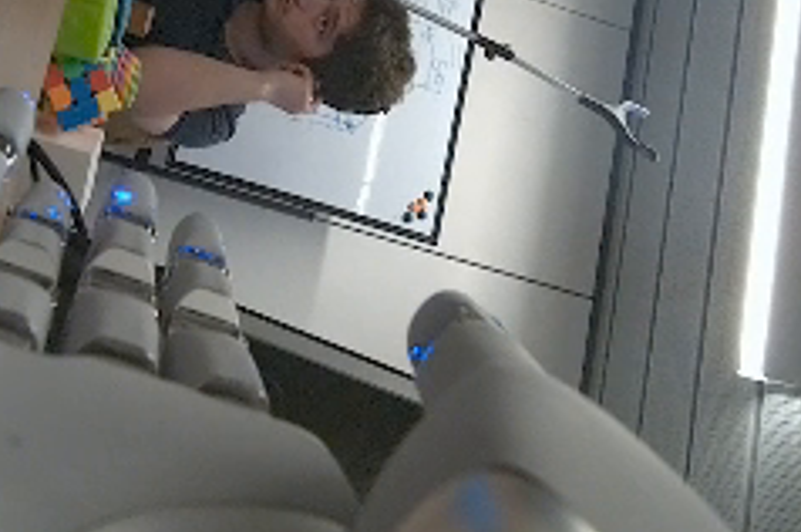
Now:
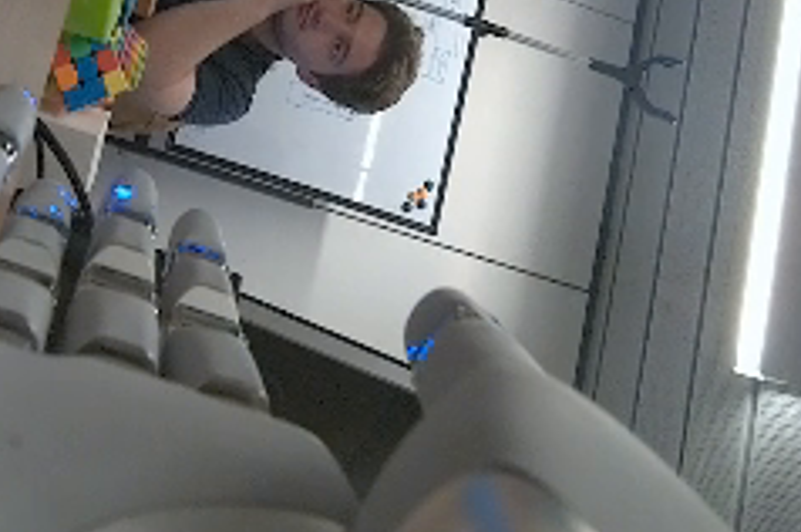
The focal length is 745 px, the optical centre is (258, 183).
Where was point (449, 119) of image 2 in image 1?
[447, 130]
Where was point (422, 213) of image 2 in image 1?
[422, 224]
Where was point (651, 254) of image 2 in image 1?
[653, 259]
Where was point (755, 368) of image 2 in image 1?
[759, 371]
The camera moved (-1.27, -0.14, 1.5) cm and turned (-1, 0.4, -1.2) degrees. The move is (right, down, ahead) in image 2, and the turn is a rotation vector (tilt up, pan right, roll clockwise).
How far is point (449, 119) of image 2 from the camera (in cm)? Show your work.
Same point in image 1: (447, 130)
Lens distortion: small
Without the rotation = (447, 130) rotated by (1, -0.4, 1.2) degrees = (443, 121)
Disparity in x = 443 - 449 = -6 px, too small to triangulate
Estimated depth ≈ 213.5 cm
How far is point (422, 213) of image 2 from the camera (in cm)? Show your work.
Same point in image 1: (422, 224)
Lens distortion: small
Without the rotation = (422, 224) rotated by (1, -0.4, 1.2) degrees = (416, 214)
Disparity in x = 416 - 422 = -6 px, too small to triangulate
Estimated depth ≈ 209.2 cm
